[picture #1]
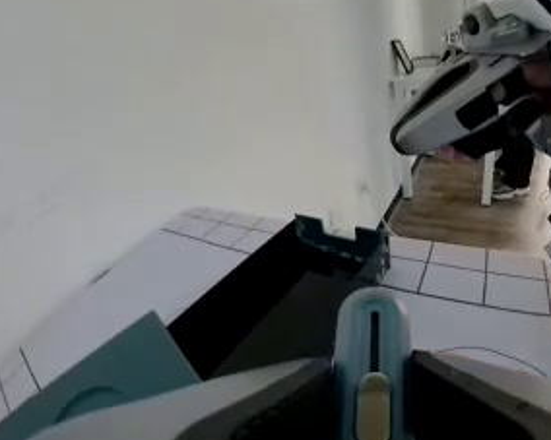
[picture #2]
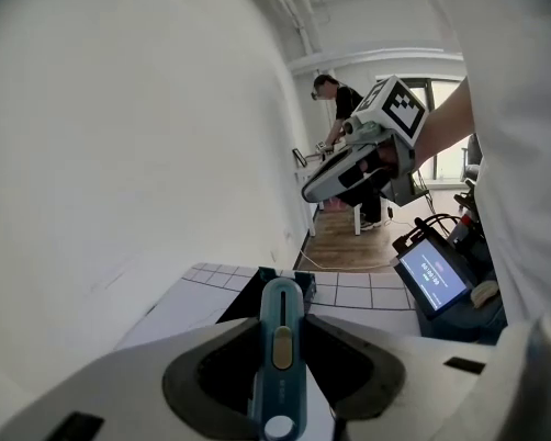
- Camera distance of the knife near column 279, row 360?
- Its depth is about 7.6 cm.
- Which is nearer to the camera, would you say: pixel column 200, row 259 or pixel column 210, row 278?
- I'd say pixel column 210, row 278.
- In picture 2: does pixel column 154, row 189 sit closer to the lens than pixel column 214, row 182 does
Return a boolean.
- True
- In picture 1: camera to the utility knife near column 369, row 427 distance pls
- The utility knife near column 369, row 427 sits about 9.2 cm away.
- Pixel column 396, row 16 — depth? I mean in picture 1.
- Depth: 133.0 cm.
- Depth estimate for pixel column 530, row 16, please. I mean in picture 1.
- Roughly 11.6 cm.
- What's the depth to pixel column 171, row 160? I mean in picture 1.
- Estimated at 54.4 cm.
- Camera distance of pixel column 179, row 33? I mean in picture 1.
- It's about 50.4 cm away.
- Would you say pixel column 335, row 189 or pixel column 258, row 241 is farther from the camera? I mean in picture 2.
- Pixel column 258, row 241 is more distant.
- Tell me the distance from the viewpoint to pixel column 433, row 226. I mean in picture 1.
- 136.6 cm from the camera.
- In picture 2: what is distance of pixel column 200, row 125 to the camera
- 57.3 cm.
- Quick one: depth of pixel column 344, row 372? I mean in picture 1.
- It's roughly 10.8 cm from the lens.
